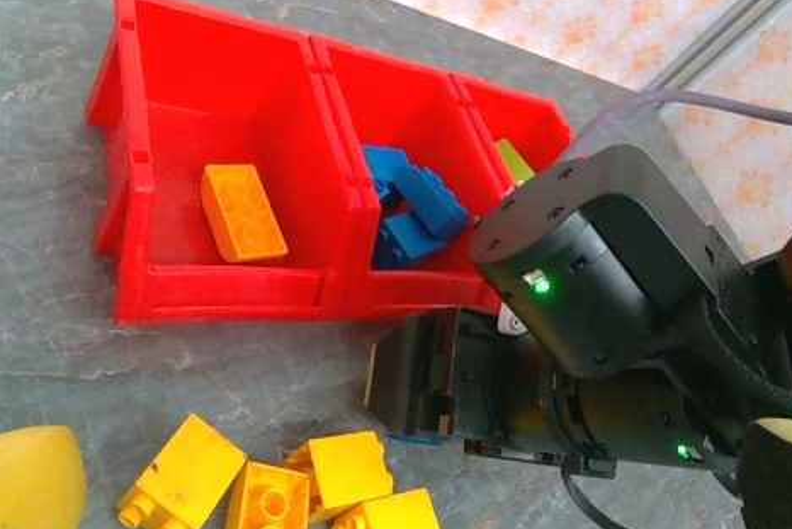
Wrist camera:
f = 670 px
<question>What is the Euclidean distance from the gripper fingertips to the containers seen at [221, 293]?
1) 0.17 meters
2) 0.25 meters</question>
<answer>2) 0.25 meters</answer>
